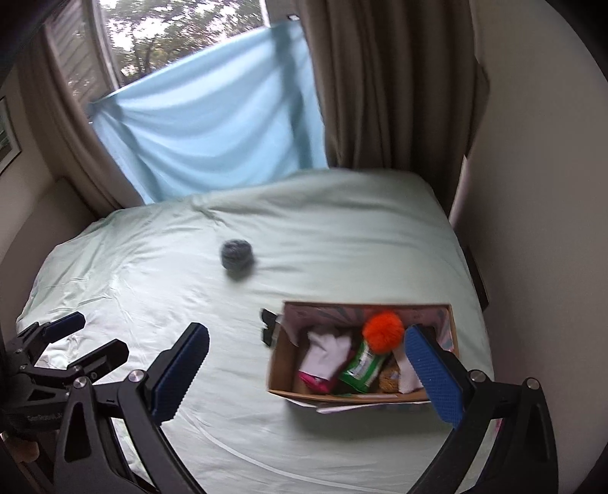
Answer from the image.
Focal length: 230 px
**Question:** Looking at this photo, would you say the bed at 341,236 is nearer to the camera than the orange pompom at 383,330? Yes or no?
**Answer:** no

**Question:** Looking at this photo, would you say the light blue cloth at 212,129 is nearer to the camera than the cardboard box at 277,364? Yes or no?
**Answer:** no

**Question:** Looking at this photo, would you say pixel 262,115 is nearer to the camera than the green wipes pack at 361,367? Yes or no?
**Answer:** no

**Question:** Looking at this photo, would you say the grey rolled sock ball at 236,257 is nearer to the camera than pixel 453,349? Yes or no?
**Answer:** no

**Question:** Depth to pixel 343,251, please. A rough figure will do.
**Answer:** about 59 cm

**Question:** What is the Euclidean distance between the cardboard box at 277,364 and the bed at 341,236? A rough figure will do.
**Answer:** about 38 cm

